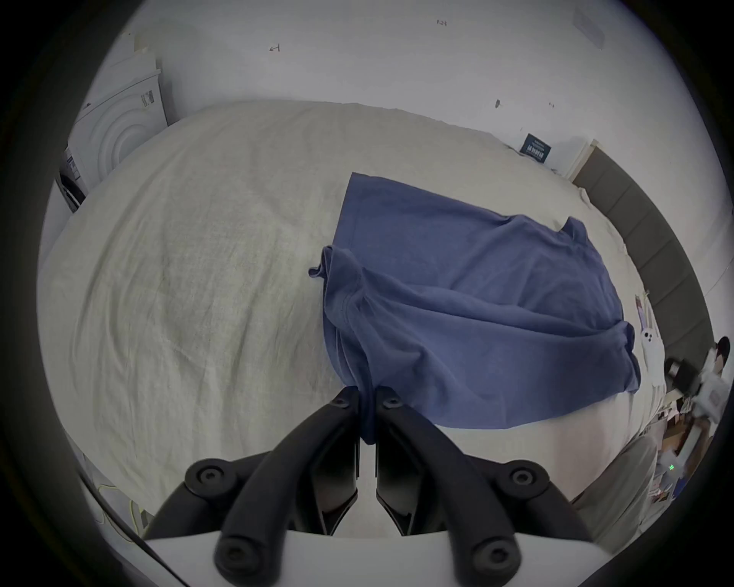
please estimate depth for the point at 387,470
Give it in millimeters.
72 millimeters.
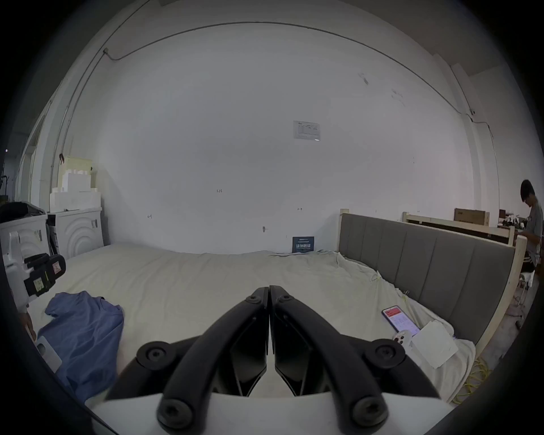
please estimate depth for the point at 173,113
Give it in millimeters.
1032 millimeters.
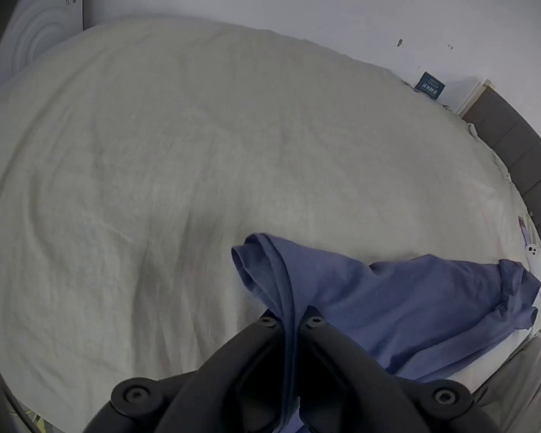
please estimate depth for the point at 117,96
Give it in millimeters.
249 millimeters.
